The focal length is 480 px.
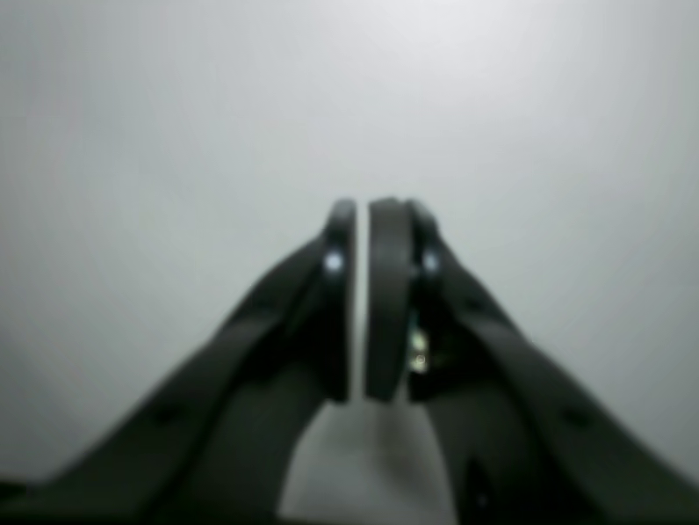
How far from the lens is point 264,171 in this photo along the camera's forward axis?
0.20 metres

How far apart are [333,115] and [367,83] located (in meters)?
0.02

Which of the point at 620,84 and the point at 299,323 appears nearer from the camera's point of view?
the point at 299,323

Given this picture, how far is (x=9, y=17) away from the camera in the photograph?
0.22m

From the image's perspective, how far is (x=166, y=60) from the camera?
0.665 ft

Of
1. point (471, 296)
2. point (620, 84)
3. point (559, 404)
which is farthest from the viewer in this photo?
point (620, 84)

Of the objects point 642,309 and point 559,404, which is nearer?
point 559,404

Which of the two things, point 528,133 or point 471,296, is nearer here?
point 471,296

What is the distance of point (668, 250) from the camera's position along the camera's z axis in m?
0.17

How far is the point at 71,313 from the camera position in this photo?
0.23m

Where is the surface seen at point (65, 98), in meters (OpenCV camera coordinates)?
(-0.123, -0.071, 0.214)

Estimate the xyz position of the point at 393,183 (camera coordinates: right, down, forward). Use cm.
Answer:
(1.8, -3.1, 18.9)

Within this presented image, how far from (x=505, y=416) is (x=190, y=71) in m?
0.19

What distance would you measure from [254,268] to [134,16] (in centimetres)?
11.6

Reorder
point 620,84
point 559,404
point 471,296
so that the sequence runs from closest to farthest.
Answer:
point 559,404 → point 471,296 → point 620,84

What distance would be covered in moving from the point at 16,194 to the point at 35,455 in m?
0.13

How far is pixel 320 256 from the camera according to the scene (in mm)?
99

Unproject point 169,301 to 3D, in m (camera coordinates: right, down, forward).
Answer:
(-0.079, 0.017, 0.216)

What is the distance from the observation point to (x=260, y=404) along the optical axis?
0.08 m

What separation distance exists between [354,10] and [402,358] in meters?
0.14

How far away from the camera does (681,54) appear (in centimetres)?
16.3

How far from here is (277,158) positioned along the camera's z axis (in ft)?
0.65

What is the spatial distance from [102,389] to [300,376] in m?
0.18
